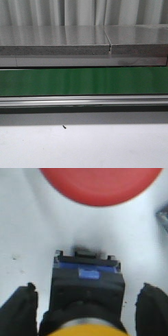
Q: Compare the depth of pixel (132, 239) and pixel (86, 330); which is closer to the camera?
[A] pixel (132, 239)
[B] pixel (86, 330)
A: B
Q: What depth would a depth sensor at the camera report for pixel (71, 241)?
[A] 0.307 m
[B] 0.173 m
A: B
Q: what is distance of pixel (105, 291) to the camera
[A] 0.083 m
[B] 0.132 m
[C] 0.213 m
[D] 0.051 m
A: B
